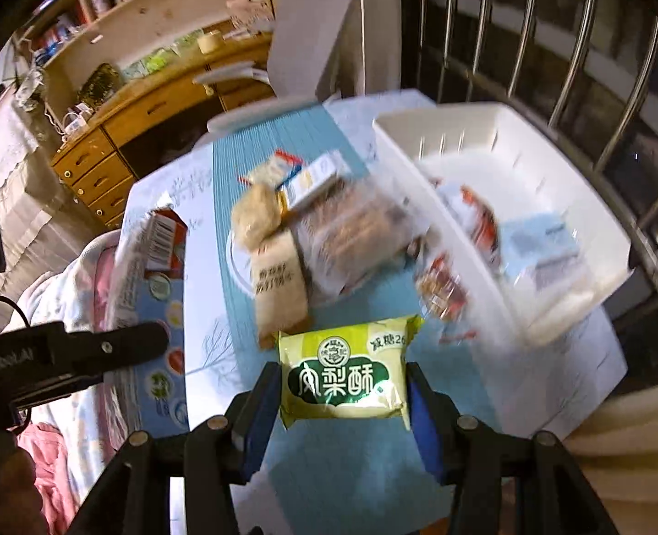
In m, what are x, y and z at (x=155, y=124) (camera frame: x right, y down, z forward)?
(-0.721, -0.611, 0.895)

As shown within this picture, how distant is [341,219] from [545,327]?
26.0 centimetres

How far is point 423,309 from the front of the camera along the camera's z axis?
0.926 feet

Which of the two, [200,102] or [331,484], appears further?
[200,102]

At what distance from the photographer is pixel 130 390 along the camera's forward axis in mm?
102

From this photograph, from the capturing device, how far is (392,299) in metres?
0.293

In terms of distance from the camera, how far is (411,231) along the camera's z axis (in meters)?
0.252

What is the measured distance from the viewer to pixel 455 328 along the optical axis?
0.867 ft

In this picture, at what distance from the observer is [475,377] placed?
0.785 feet

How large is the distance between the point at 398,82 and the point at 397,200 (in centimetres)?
56.7

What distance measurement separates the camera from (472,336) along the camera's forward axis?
0.244m

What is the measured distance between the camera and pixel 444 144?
383mm

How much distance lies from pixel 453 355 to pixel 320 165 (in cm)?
26.0

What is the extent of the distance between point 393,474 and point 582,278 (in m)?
0.319

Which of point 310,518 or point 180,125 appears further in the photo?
point 180,125

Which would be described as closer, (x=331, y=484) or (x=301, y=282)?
(x=331, y=484)

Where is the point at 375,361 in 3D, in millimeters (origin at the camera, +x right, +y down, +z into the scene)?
(19, 37, 106)

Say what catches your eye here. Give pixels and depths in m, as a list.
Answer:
- white bin (478, 131): 0.373 m
- yellow-green pastry packet (345, 374): 0.108 m
